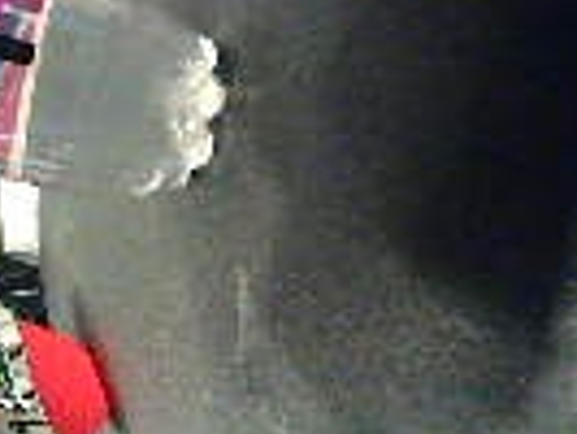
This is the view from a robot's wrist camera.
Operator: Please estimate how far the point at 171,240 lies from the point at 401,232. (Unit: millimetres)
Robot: 113 millimetres
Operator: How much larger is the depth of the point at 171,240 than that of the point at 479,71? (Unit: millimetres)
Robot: 101 millimetres
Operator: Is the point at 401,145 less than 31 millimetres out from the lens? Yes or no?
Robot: no
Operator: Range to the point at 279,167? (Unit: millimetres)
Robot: 98 millimetres
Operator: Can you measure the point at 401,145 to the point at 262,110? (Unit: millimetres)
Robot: 50 millimetres
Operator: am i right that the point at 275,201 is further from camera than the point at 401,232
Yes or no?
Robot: yes
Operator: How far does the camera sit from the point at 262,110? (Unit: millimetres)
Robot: 102 millimetres
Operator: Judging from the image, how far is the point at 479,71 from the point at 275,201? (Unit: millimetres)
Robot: 66 millimetres
